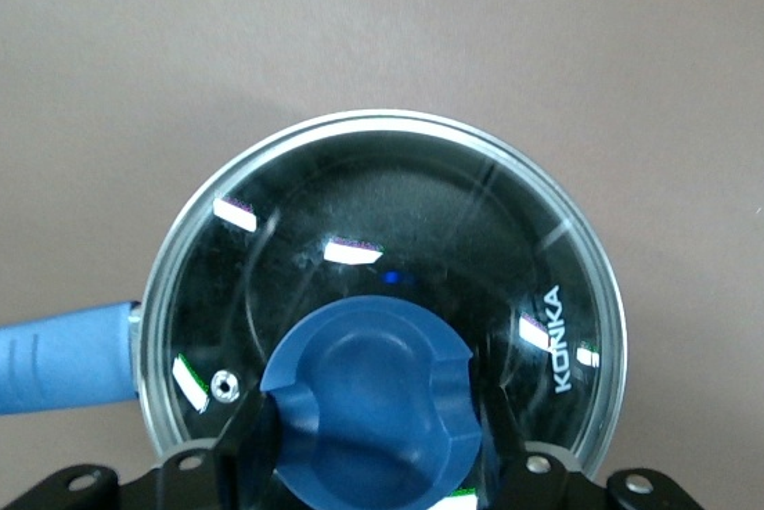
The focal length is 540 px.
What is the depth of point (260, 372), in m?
0.194
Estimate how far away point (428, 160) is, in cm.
19.3
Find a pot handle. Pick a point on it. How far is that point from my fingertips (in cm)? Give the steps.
Where the fingertips would meet: at (378, 411), depth ≈ 16.4 cm
Pot handle: at (68, 361), depth ≈ 19.9 cm
Ahead = object depth − fingertip depth = 19.9 − 16.4 = 3.5 cm
Right of the fingertips ≈ -11.8 cm
Down from the fingertips ≈ -0.5 cm
Distance = √(ahead² + right² + down²) = √(3.5² + (-11.8)² + (-0.5)²) = 12.3 cm
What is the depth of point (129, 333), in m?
0.208
